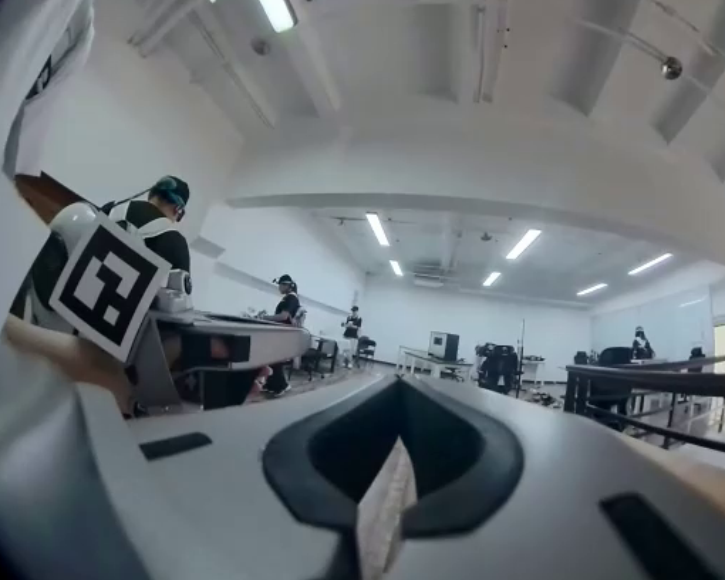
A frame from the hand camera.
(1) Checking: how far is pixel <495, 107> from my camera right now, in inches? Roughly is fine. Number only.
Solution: 55
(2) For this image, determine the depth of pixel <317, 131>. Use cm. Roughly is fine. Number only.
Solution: 199
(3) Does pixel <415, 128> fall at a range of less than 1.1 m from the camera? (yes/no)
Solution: no
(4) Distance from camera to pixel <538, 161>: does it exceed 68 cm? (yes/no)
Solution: yes
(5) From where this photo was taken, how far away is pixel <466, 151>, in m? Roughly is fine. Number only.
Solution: 1.43
